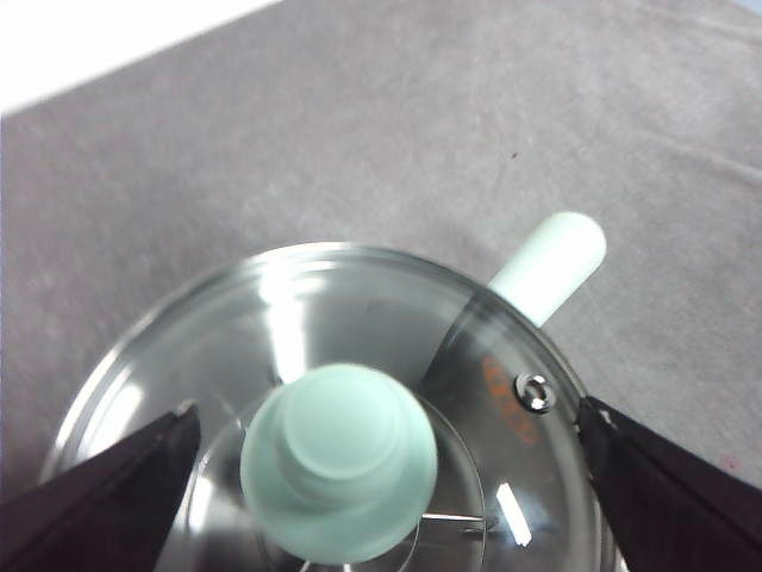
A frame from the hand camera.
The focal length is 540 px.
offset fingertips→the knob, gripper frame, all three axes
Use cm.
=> Left: 1.2 centimeters / down: 0.4 centimeters / back: 1.0 centimeters.
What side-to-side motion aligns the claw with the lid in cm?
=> Right: 3.6 centimeters.
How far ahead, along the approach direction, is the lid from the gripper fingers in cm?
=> 5.6 centimeters.
